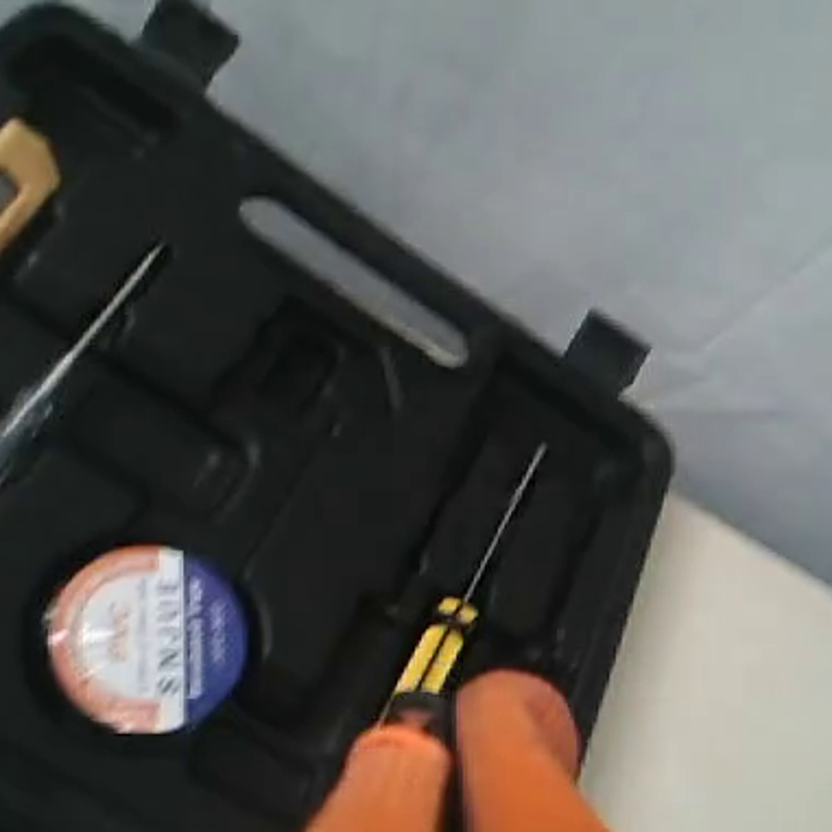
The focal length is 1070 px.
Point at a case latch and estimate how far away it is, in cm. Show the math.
Position in the image: (601, 350)
Endpoints: (577, 333), (636, 374)
Apparent size = sqrt((636 - 577)**2 + (374 - 333)**2) = 72 px
True size ~ 3.2 cm
Distance from the camera = focal length * true size / apparent size = 1070 * 3.2 / 72 = 47.6 cm
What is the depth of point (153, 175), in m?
0.370
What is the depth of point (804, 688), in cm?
44.3
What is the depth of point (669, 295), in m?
0.496
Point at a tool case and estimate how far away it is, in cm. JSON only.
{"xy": [267, 426], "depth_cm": 35.2}
